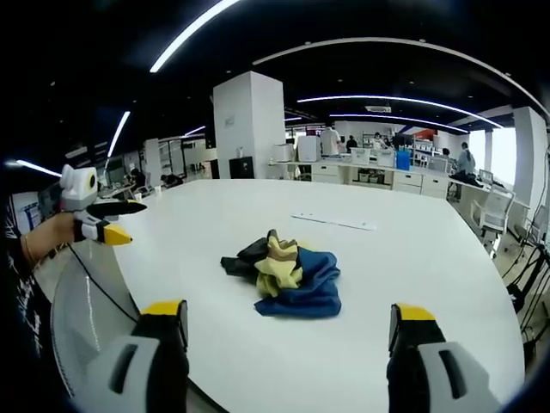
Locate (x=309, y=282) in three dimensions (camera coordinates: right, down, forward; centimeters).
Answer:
(4.2, 10.7, 29.6)

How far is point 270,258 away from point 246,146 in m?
2.936

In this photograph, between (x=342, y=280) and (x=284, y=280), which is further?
(x=342, y=280)

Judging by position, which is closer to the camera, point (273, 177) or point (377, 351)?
point (377, 351)

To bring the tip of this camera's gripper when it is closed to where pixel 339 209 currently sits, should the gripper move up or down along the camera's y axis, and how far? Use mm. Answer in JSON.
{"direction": "up", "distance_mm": 98}

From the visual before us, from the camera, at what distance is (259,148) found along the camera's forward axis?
2.856 m

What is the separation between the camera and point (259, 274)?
1.108 ft

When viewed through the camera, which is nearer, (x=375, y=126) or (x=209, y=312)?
(x=209, y=312)

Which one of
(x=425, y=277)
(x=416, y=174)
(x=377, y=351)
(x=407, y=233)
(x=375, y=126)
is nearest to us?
(x=377, y=351)

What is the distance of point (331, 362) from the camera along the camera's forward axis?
0.595 feet

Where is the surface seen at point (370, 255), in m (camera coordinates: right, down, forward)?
(0.212, 0.089, 0.407)

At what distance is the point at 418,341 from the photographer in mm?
52

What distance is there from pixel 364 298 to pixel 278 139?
3.399 metres

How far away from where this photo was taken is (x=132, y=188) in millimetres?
3549

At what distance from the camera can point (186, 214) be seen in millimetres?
771

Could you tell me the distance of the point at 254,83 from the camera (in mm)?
2447

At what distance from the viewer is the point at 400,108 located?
4.358 metres

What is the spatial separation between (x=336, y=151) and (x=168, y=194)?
400.2cm

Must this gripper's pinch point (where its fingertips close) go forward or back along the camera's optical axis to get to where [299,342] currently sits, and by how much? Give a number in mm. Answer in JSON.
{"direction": "forward", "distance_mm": 91}

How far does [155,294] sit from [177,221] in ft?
1.538

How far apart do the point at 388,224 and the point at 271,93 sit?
11.173ft

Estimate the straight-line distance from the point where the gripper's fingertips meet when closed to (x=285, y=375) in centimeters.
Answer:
15.1

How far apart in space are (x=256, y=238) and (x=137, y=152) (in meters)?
7.150

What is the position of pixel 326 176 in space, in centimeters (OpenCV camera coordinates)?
(58.3, -60.2, 243.1)

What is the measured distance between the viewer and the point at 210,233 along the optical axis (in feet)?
1.892

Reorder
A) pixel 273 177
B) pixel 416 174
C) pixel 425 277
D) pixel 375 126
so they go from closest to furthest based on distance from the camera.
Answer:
pixel 425 277
pixel 416 174
pixel 273 177
pixel 375 126

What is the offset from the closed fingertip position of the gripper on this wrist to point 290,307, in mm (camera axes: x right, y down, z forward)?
(-2, 90, 148)
